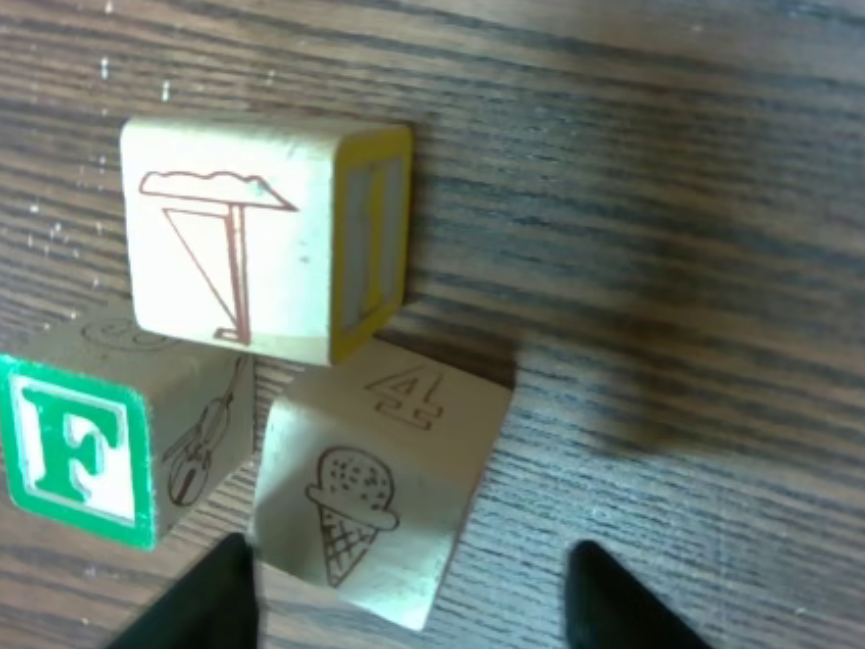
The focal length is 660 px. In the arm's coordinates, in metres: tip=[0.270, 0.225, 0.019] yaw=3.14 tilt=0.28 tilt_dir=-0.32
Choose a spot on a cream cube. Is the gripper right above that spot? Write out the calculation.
Cream cube: at (386, 421)
Where the gripper would land: (427, 573)
Gap right in the picture: about -0.006 m
Gap up in the picture: about 0.022 m
Picture right, in the arm's axes = (cos(yaw), sin(yaw)) = (cos(3.14), sin(3.14)) = (-1.000, 0.002)
Picture up, in the arm's axes = (-sin(yaw), cos(yaw)) = (-0.002, -1.000)
Move = gap right * picture right + gap up * picture up = -0.006 * (-1.000, 0.002) + 0.022 * (-0.002, -1.000) = (0.006, -0.022) m
Goal = tip + move = (0.270, 0.225) + (0.006, -0.022) = (0.276, 0.203) m
Length of the move = sqrt(0.006^2 + (-0.022)^2) = 0.023 m
Lined up (within 0.02 m)? 0.023 >= 0.02, so no
